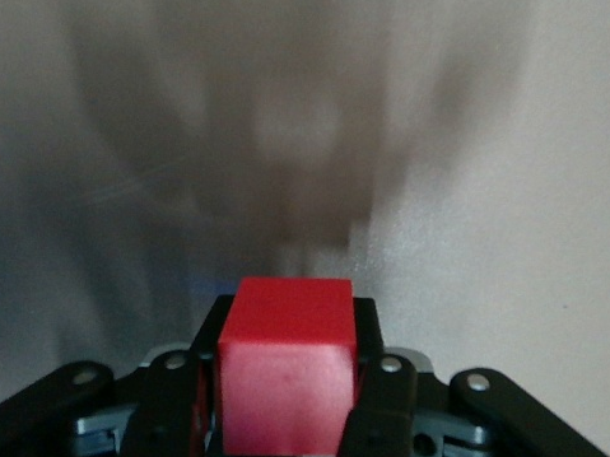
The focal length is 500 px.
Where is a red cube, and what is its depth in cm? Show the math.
Pixel: (288, 372)
Edge pixels: (218, 366), (356, 368)
Apparent size = sqrt((356 - 218)^2 + (368 - 366)^2) = 138 px
Actual size ≈ 3.1 cm
Distance = focal length * actual size / apparent size = 500 * 3.1 / 138 = 11.2 cm
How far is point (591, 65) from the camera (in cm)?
15.2
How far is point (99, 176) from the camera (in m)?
0.181
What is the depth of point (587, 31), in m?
0.148
